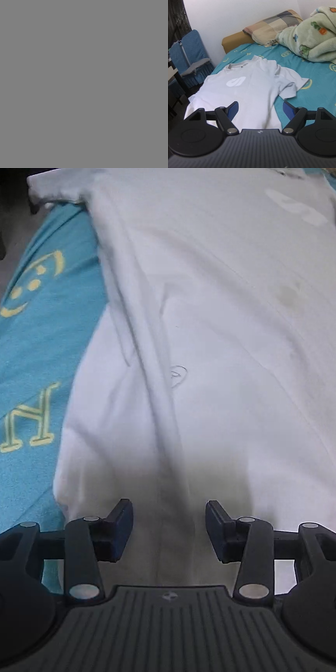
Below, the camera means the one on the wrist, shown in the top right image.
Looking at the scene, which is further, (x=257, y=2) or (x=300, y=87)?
(x=257, y=2)

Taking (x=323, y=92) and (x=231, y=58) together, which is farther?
(x=231, y=58)

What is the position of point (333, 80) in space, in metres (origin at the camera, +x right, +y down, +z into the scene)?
(0.312, -0.010, 0.272)

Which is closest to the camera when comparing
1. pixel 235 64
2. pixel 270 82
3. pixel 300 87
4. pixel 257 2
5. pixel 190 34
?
pixel 300 87

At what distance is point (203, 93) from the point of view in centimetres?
46.9

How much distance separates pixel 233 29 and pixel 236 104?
1.23 m

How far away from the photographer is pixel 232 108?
0.11 meters

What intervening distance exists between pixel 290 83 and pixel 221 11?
125.2cm

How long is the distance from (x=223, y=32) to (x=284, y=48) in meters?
0.88

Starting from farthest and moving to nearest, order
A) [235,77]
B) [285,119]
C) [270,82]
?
[235,77] → [270,82] → [285,119]

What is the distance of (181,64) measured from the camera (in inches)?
49.91

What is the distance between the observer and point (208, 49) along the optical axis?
1.25 meters

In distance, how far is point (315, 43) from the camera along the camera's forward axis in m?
0.35

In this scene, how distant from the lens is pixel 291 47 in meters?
0.50

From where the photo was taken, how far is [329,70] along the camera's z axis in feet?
1.05

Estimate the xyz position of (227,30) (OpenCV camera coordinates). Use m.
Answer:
(-0.329, -0.693, 1.096)

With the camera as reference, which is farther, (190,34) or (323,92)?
(190,34)

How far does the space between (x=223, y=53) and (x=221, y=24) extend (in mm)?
421

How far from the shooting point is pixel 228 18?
3.281ft

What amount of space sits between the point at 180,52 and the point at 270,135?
5.684ft

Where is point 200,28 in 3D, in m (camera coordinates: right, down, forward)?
(-0.767, -0.779, 1.064)

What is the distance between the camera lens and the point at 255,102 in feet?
1.01

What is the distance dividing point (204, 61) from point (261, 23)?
0.84 meters
